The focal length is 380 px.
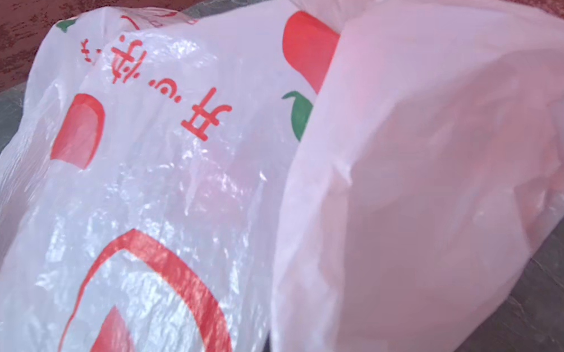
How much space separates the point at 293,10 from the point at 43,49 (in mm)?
163

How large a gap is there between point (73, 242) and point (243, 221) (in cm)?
7.7

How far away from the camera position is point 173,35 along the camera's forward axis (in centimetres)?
16.0

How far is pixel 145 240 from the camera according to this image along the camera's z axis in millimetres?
132

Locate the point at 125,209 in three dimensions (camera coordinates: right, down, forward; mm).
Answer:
(-57, 11, 141)

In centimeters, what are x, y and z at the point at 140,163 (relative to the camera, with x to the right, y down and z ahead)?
(-5.4, -0.5, 14.5)

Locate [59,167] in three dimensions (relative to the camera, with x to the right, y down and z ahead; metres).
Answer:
(-0.100, -0.005, 0.172)

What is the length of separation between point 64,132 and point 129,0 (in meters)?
0.455

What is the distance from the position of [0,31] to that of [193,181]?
51.1 cm

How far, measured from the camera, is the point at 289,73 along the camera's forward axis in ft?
0.429

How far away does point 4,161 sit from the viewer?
0.222 m

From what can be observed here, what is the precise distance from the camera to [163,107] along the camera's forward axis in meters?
0.148

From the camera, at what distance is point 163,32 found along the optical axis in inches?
6.45

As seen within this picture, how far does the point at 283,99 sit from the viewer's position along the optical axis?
0.419ft

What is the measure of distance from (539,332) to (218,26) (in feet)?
0.974

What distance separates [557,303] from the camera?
293 millimetres

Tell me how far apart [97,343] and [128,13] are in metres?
0.142

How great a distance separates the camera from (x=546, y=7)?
0.332 meters
